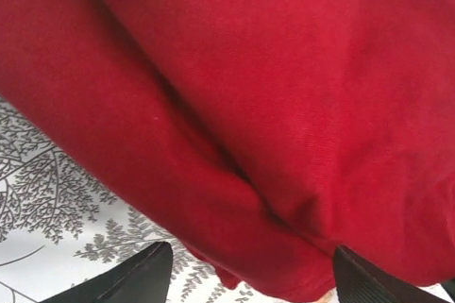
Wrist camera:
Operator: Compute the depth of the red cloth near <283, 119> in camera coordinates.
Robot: Approximately 5 inches.
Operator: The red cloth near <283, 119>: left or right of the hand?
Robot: Right.
